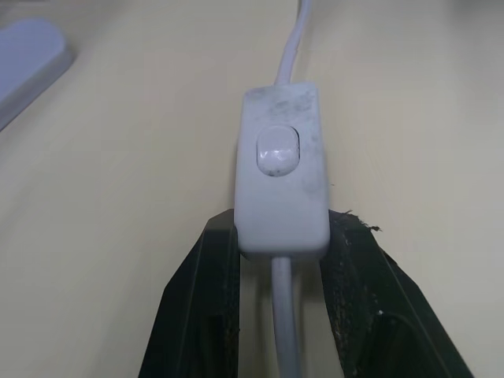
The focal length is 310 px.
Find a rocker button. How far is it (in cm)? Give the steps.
Location: (277, 151)
Edges: (257, 151), (299, 151)
Size in the image = 299 - 257 = 42 px
Actual size ~ 1.2 cm
Distance from the camera = focal length * actual size / size in the image = 310 * 1.2 / 42 = 8.9 cm
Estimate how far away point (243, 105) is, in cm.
9.8
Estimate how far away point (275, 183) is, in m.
0.081
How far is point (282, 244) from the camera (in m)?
0.074
